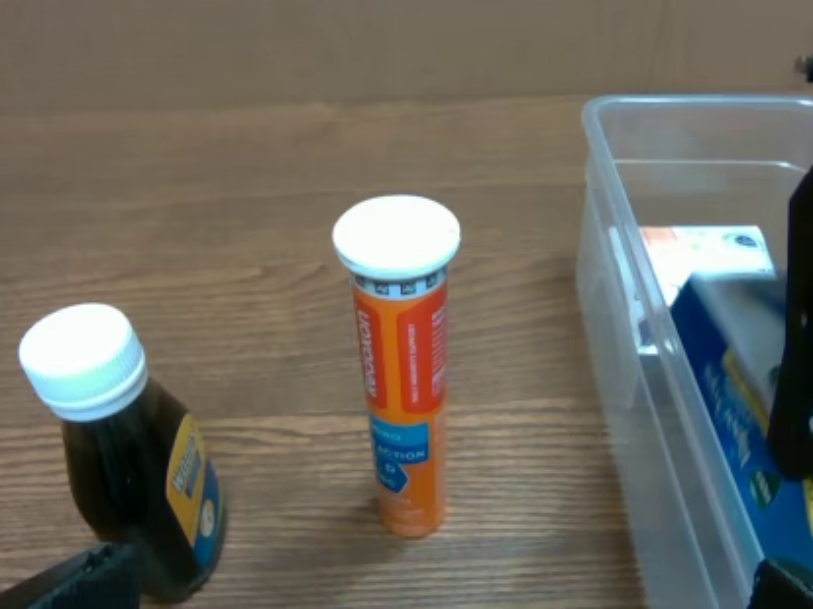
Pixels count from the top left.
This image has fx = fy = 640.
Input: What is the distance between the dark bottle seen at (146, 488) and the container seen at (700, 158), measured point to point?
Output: 308 mm.
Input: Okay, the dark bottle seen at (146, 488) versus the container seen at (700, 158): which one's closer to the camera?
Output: The dark bottle.
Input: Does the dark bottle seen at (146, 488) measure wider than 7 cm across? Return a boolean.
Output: False
